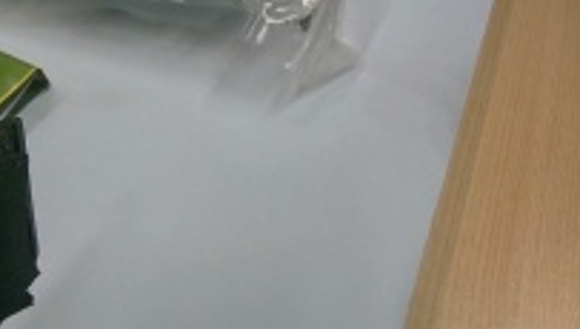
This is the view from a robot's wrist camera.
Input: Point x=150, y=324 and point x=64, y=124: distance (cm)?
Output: Looks like 8.8 centimetres.
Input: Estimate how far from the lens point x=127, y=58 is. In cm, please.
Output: About 24.7 centimetres.
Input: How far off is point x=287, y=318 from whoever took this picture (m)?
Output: It's 0.173 metres away.
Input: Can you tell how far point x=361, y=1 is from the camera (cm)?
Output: The camera is 28.5 centimetres from point x=361, y=1.
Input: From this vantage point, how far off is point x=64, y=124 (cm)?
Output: Its depth is about 21.9 centimetres.
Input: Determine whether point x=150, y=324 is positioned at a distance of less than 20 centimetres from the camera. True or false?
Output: true
